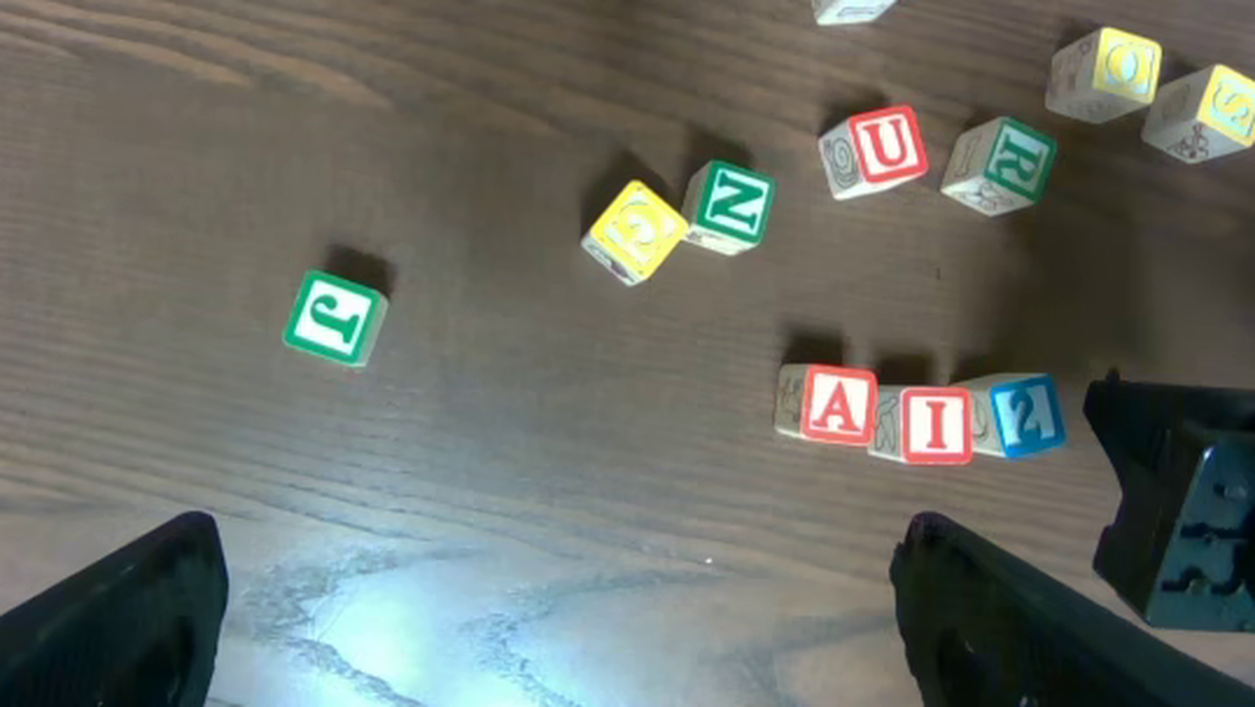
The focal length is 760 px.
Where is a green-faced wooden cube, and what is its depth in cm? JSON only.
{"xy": [339, 313], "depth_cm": 29.1}
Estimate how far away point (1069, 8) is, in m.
0.367
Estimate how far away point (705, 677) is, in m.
0.320
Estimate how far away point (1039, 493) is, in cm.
34.1
